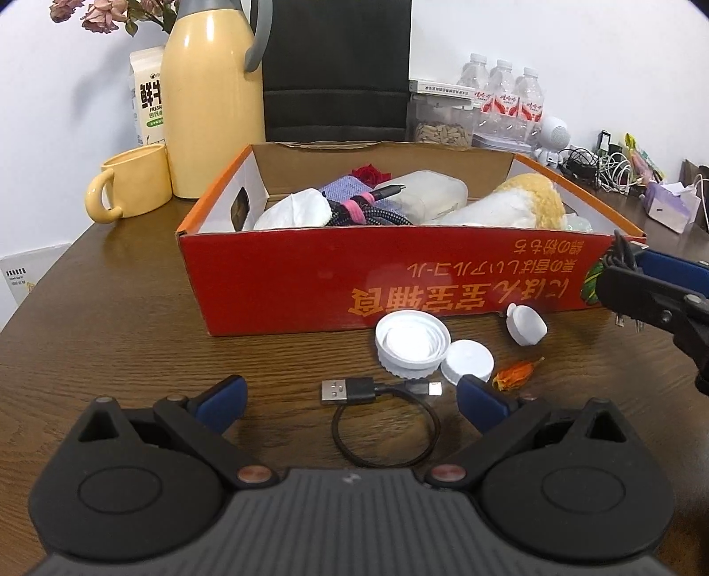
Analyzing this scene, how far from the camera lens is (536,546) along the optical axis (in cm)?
3.5

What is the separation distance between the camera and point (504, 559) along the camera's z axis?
3.5 cm

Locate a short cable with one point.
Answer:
[381,412]

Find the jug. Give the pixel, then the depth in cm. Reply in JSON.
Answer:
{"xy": [213, 102], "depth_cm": 31.5}

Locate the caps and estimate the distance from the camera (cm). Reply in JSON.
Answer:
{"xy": [412, 344], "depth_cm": 17.2}

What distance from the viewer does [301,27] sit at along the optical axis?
0.38m

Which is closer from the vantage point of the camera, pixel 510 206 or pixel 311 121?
pixel 510 206

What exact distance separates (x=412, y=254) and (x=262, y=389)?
0.10m

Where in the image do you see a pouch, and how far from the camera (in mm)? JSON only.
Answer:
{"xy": [350, 186], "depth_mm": 286}

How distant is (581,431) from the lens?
0.221ft

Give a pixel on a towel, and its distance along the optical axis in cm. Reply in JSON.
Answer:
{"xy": [510, 204], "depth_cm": 20.2}

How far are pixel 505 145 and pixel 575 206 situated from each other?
0.30 meters

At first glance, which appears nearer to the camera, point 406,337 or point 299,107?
point 406,337

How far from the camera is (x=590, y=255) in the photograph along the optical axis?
183 mm

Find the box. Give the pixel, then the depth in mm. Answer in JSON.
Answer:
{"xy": [337, 284], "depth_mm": 174}

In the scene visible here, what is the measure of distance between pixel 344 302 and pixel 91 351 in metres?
0.18

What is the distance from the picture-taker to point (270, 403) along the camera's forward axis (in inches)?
6.21

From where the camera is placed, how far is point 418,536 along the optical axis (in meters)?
0.04

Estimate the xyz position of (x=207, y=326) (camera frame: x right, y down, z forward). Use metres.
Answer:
(-0.087, 0.018, 0.185)

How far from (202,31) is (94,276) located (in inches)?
11.78

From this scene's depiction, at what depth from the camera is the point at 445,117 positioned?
1.549 ft

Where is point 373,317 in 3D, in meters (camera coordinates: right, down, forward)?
(0.012, 0.013, 0.194)

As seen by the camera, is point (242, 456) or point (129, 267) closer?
point (242, 456)
